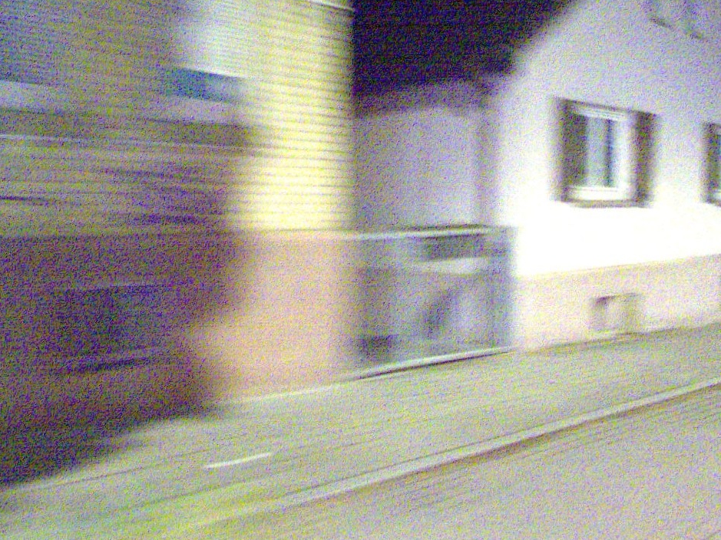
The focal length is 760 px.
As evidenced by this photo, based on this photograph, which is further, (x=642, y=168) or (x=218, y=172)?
(x=642, y=168)

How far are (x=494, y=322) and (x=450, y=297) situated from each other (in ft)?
2.57

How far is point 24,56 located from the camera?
5247 millimetres

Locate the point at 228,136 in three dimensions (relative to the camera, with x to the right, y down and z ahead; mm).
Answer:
(-1094, -1060, 6181)

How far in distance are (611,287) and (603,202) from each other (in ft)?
3.79

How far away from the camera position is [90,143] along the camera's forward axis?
5.40 meters

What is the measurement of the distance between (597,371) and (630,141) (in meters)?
4.41

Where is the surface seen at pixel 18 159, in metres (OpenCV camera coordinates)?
(-2.37, -0.73, 5.09)

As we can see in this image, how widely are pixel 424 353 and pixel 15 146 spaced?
4809mm

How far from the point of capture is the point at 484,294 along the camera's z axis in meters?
9.92

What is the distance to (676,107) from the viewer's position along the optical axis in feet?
40.1

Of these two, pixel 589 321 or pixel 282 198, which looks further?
pixel 589 321

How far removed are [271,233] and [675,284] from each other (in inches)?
324

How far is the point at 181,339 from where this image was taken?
600 centimetres

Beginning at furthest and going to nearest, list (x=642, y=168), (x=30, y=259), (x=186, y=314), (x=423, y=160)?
(x=642, y=168)
(x=423, y=160)
(x=186, y=314)
(x=30, y=259)

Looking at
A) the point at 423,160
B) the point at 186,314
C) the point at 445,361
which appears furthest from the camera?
the point at 423,160

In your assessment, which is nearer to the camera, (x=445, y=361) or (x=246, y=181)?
(x=246, y=181)

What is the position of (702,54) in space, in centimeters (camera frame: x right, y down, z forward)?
(556, -341, 1284)

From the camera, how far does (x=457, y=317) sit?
8694 millimetres

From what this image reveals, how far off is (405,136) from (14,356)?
22.3ft

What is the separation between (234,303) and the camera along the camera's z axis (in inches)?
249

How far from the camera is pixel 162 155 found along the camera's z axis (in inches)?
230

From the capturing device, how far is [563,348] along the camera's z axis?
9.70 meters
